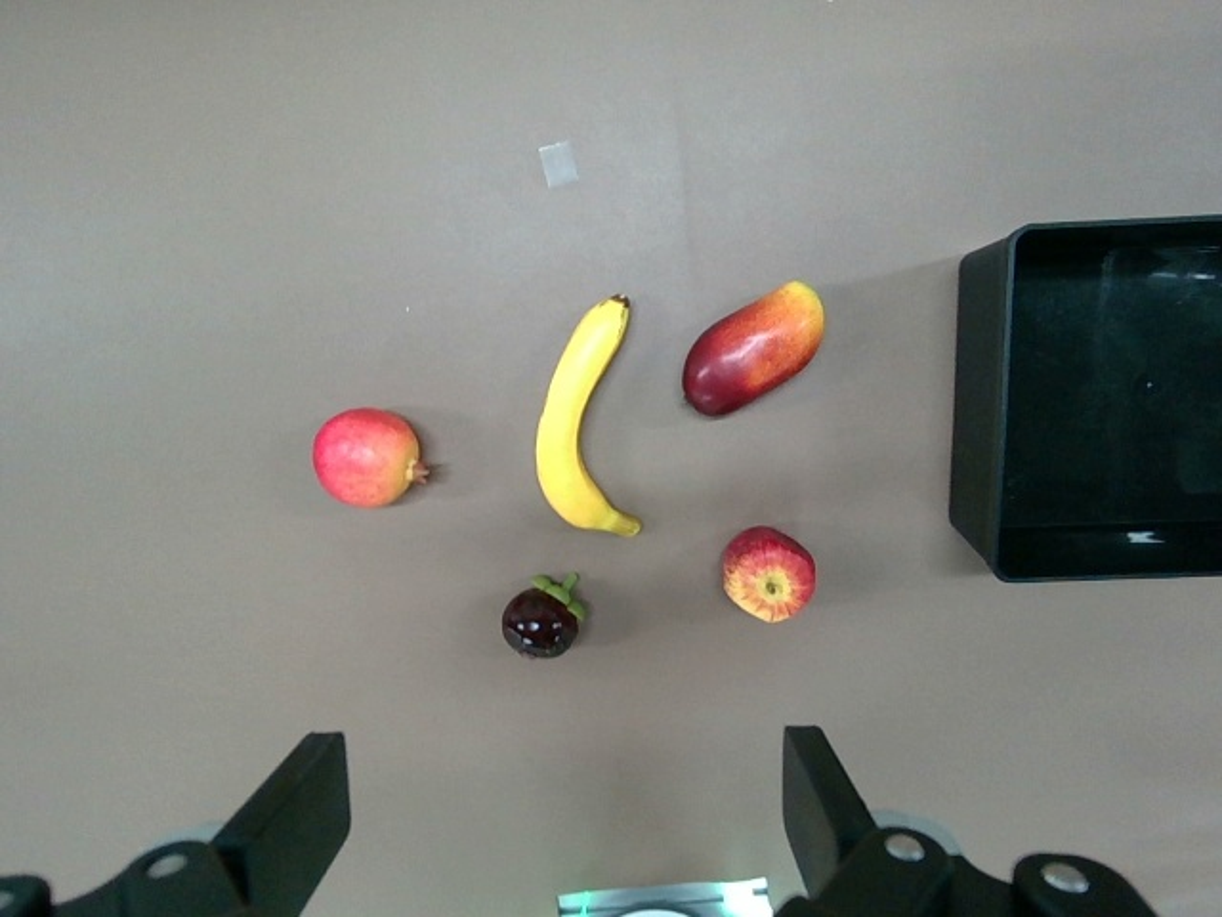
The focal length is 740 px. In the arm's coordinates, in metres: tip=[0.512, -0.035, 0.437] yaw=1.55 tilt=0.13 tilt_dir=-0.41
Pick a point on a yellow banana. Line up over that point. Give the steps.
Yellow banana: pixel (575, 409)
Going straight down, the gripper lands at: (631, 429)
Error right in the image ≈ -0.042 m
Error up in the image ≈ 0.020 m
Image right, in the arm's axes = (cos(yaw), sin(yaw)) = (cos(1.55), sin(1.55)) = (0.021, 1.000)
Image up, in the arm's axes = (-sin(yaw), cos(yaw)) = (-1.000, 0.021)
Move = error right × image right + error up × image up = -0.042 × (0.021, 1.000) + 0.020 × (-1.000, 0.021) = (-0.021, -0.042) m
New position = tip + move = (0.512, -0.035) + (-0.021, -0.042) = (0.491, -0.077) m
Distance to move = √((-0.021)² + (-0.042)²) = 0.047 m
Lined up before the move (within 0.02 m)? 0.047 ≥ 0.02, so no
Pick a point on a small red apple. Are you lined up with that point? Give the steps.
Small red apple: pixel (768, 575)
Going straight down, the gripper lands at: (631, 429)
Error right in the image ≈ 0.103 m
Error up in the image ≈ -0.102 m
Image right, in the arm's axes = (cos(yaw), sin(yaw)) = (cos(1.55), sin(1.55)) = (0.021, 1.000)
Image up, in the arm's axes = (-sin(yaw), cos(yaw)) = (-1.000, 0.021)
Move = error right × image right + error up × image up = 0.103 × (0.021, 1.000) + (-0.102) × (-1.000, 0.021) = (0.104, 0.101) m
New position = tip + move = (0.512, -0.035) + (0.104, 0.101) = (0.616, 0.066) m
Distance to move = √(0.104² + 0.101²) = 0.145 m
Lined up (within 0.02 m)? 0.145 ≥ 0.02, so no
